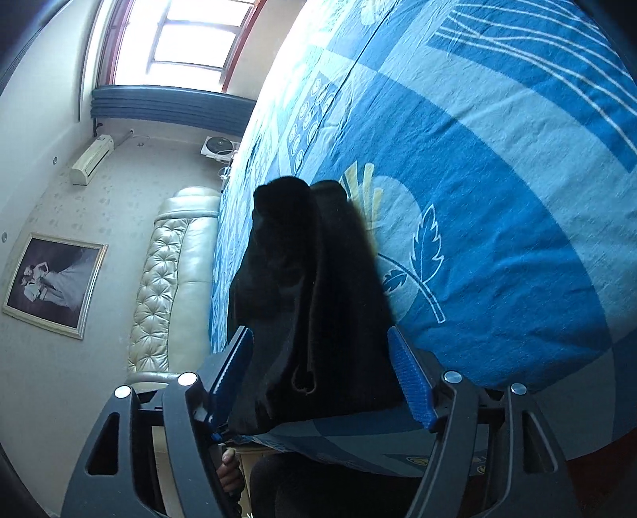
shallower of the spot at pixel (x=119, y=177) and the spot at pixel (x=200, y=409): spot at pixel (x=200, y=409)
